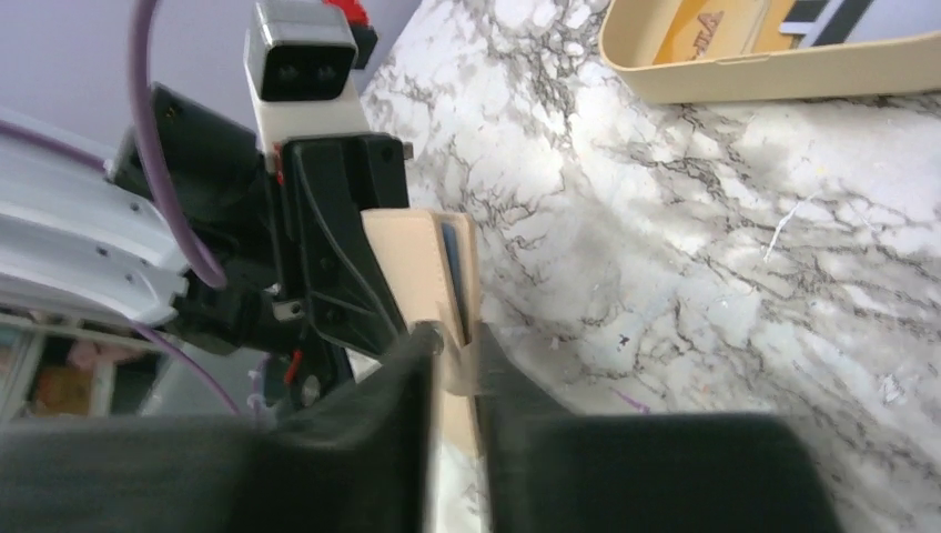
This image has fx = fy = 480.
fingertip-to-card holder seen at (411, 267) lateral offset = 20 mm to the left.
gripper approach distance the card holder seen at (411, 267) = 47 mm.
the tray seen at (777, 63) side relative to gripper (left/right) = Right.
